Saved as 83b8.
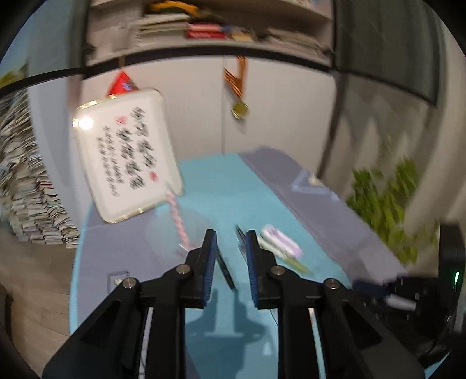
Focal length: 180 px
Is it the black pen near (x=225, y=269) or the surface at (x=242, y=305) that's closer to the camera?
The surface at (x=242, y=305)
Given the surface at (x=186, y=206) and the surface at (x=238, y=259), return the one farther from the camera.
The surface at (x=186, y=206)
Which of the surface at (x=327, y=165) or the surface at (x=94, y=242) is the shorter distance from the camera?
The surface at (x=94, y=242)
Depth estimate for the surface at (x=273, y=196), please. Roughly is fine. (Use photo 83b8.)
387 millimetres
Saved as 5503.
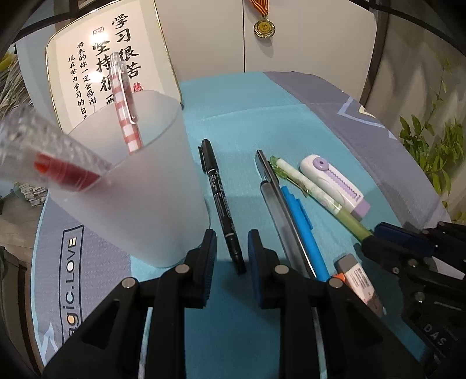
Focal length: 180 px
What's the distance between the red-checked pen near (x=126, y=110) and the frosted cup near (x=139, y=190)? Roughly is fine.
53 millimetres
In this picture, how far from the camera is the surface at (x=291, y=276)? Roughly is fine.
74 millimetres
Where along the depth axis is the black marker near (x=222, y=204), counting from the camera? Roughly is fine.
143 millimetres
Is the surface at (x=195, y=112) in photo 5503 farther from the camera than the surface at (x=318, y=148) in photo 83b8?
No
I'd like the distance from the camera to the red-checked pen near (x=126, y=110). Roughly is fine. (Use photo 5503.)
78 millimetres
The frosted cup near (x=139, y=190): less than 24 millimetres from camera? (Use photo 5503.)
No
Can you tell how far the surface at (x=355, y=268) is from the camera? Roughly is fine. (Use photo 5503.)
98 millimetres
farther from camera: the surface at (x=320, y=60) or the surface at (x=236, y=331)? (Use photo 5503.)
The surface at (x=320, y=60)
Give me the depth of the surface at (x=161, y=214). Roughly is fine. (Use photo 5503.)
76 millimetres
